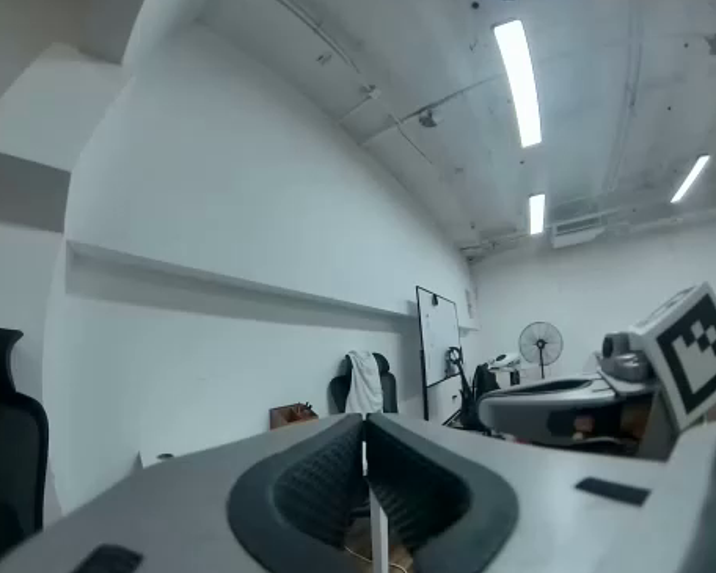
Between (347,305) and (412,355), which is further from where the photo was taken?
(412,355)

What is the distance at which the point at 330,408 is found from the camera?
1.440m

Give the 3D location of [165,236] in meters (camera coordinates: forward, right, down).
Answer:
(0.762, -0.743, -0.199)

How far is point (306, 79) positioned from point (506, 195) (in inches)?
113.90

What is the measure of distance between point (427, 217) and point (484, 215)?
0.993 m

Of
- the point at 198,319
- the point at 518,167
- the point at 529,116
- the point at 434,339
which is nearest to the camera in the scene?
the point at 198,319

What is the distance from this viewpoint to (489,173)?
2554 mm

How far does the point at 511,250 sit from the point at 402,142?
3.471m

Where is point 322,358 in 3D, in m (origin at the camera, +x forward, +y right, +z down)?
(1.487, -0.230, 0.470)

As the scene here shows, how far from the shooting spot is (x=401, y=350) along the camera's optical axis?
7.403 ft

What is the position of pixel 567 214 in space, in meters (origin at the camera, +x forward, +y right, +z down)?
(3.215, 3.609, -1.270)

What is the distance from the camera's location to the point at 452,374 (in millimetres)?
2470

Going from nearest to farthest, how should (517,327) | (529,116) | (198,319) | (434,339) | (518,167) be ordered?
1. (198,319)
2. (529,116)
3. (434,339)
4. (518,167)
5. (517,327)

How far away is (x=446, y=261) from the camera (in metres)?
3.518

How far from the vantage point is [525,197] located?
9.627ft

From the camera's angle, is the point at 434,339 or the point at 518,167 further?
the point at 518,167

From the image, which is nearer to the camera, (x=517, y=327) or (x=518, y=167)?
(x=518, y=167)

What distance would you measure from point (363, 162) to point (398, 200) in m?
0.634

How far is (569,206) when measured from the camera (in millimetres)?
3021

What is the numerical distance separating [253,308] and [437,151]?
2368 mm

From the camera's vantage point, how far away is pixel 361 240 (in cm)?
181.0

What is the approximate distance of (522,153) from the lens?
2.201 meters

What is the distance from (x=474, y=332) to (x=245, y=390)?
14.315 ft
